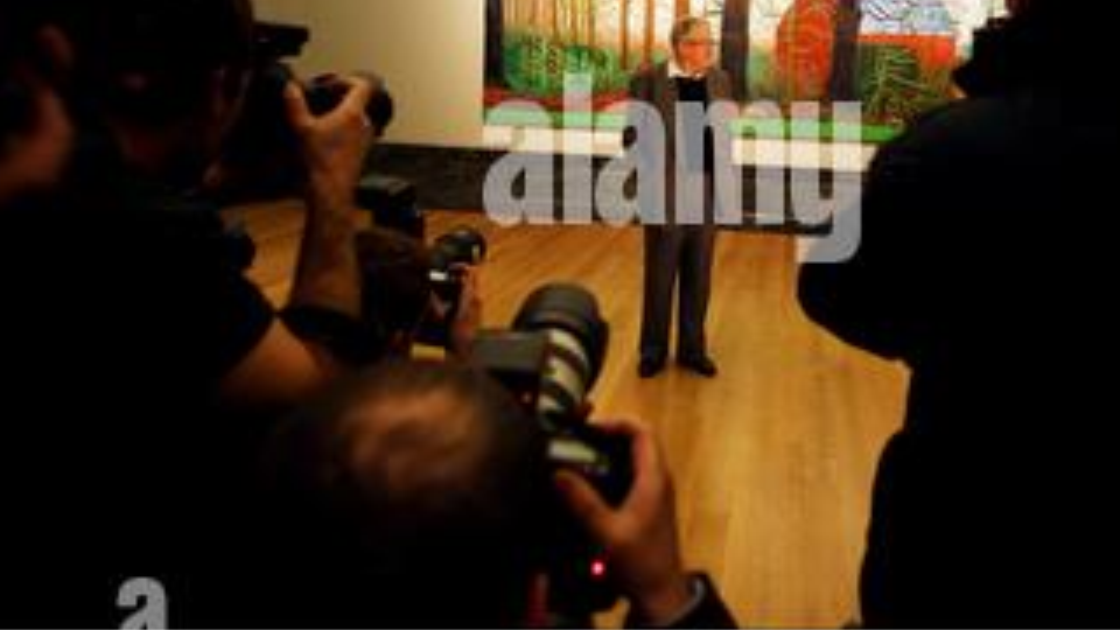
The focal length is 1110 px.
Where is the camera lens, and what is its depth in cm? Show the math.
Location: (565, 344)
Endpoints: (561, 285), (572, 418)
Apparent size = sqrt((572 - 561)**2 + (418 - 285)**2) = 133 px
Physical size ~ 15.3 cm
Depth = focal length * physical size / apparent size = 1110 * 15.3 / 133 = 127.7 cm
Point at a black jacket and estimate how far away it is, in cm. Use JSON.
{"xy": [1114, 344], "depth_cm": 120.6}
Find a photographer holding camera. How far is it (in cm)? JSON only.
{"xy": [145, 274], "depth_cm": 114.3}
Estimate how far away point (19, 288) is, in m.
1.157
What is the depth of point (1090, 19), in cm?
117.3
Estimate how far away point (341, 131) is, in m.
1.439
